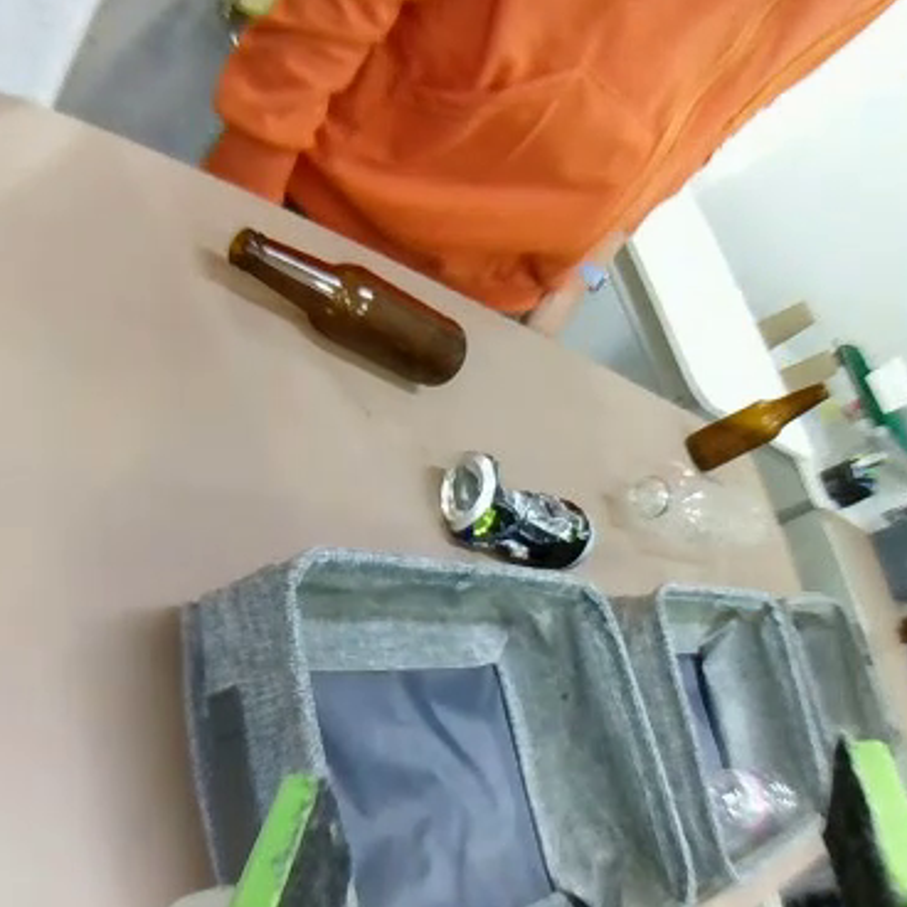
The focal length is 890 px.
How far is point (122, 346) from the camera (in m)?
0.467
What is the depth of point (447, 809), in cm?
49.4
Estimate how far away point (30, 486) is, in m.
0.390
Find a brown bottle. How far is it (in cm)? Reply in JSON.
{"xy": [363, 311], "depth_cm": 57.9}
